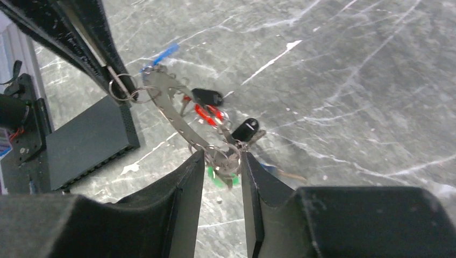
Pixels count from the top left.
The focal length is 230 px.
From the look of it, the dark key seen at (242, 134) is 12.0 inches from the camera.
Measured along its longest side, the dark key seen at (242, 134) is about 1.4 inches.
A gripper closing on the dark key seen at (242, 134) needs an opening of about 0.9 inches.
